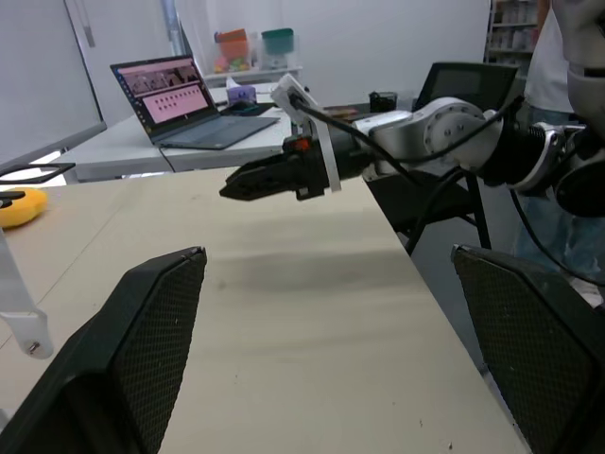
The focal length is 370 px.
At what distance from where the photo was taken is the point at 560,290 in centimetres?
6.9

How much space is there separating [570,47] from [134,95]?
3.073 feet

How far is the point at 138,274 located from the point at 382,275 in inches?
12.69

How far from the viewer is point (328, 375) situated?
27.4 cm

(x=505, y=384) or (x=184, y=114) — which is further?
(x=184, y=114)

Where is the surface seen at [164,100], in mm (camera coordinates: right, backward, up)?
(-367, -1001, 338)

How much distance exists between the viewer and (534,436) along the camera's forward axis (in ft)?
0.229

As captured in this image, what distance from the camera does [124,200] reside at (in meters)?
0.633

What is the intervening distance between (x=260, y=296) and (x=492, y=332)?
0.295 metres

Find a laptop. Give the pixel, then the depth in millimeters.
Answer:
(185, 99), 1053 millimeters

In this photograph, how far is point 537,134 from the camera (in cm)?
33.9

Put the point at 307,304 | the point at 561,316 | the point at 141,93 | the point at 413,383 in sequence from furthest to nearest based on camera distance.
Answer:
1. the point at 141,93
2. the point at 307,304
3. the point at 413,383
4. the point at 561,316

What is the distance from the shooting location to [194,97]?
107.7 cm

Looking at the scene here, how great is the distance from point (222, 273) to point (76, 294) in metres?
0.159

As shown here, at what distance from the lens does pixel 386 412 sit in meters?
0.243

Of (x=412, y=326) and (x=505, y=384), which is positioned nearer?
(x=505, y=384)

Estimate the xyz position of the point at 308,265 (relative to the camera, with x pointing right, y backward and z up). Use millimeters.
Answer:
(9, -400, -43)

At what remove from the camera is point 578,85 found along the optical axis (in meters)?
0.294
